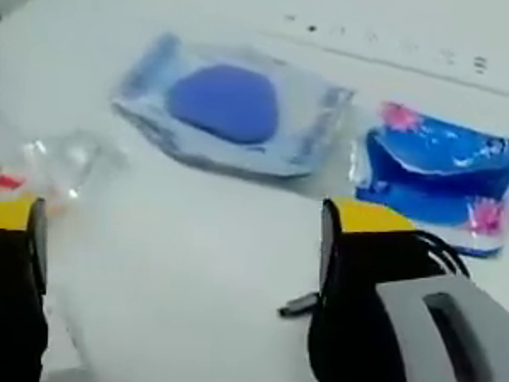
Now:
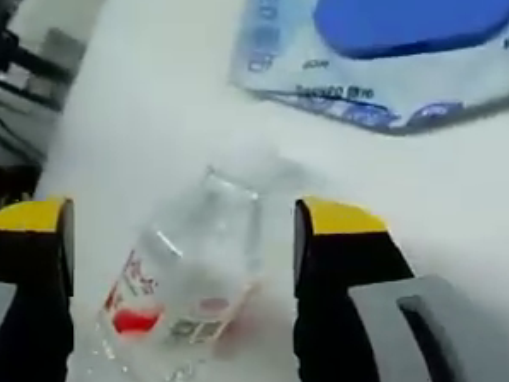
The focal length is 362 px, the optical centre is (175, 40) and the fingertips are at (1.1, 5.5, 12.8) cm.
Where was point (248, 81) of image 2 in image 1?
[119, 100]
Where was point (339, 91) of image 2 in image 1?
[160, 128]
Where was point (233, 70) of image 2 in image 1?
[114, 91]
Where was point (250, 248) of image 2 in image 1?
[81, 182]
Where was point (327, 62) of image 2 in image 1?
[161, 112]
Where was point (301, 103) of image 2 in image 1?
[140, 125]
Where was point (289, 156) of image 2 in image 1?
[120, 148]
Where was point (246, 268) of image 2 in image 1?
[75, 189]
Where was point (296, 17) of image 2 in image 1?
[161, 82]
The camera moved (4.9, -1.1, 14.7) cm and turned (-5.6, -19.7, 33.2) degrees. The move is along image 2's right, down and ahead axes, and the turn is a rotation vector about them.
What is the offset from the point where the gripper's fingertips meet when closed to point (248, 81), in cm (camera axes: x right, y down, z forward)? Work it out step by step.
In image 1: (119, 100)
Lens distortion: small
Without the rotation = (119, 100) rotated by (5.6, 19.7, -33.2) degrees = (270, 52)
Shift in y = 52 - 81 = -29 px
Pixels from centre = 52 - 40 = 12 px
Depth = (focal length * move down - pixels from centre * move ahead) / shift = (362 * (-1.1) - 12 * 14.7) / (-29) = (-398.2 - 176.4) / (-29) = -574.6 / (-29) = 19.8 cm
Right of the camera = (x - centre x) * depth / focal length = (248 - 175) * 19.8 / 362 = 4.0 cm
Down from the camera = (y - centre y) * depth / focal length = (81 - 40) * 19.8 / 362 = 2.2 cm
From the fingertips = (right, down, depth) - fingertips = (4.0, 2.2, 19.8) - (1.1, 5.5, 12.8) = (2.9, -3.3, 7.0) cm
Between the fingers? no
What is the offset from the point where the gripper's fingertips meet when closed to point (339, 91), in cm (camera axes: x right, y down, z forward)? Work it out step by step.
In image 1: (160, 128)
Lens distortion: large, but it mostly cancels out here
Without the rotation = (160, 128) rotated by (5.6, 19.7, -33.2) degrees = (324, 54)
Shift in y = 54 - 91 = -37 px
Pixels from centre = 54 - 40 = 14 px
Depth = (focal length * move down - pixels from centre * move ahead) / shift = (362 * (-1.1) - 14 * 14.7) / (-37) = (-398.2 - 205.8) / (-37) = -604 / (-37) = 16.3 cm
Right of the camera: about 8.0 cm
Down from the camera: about 2.5 cm
From the fingertips = (right, down, depth) - fingertips = (8.0, 2.5, 16.3) - (1.1, 5.5, 12.8) = (6.9, -3.0, 3.5) cm
Between the fingers? no
